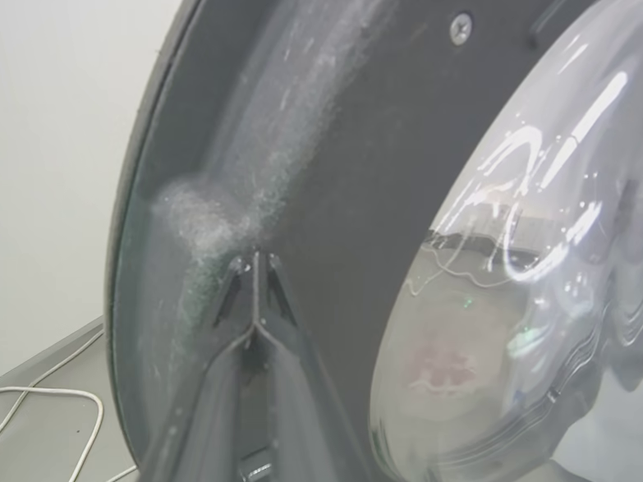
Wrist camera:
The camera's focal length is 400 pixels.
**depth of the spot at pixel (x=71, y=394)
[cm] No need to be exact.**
77

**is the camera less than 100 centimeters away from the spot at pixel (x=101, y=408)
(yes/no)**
Yes

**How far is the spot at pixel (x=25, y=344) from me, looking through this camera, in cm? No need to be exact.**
72

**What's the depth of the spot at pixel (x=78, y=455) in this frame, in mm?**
658

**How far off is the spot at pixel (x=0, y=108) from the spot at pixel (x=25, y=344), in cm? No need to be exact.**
45

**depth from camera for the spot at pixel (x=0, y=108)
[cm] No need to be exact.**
55

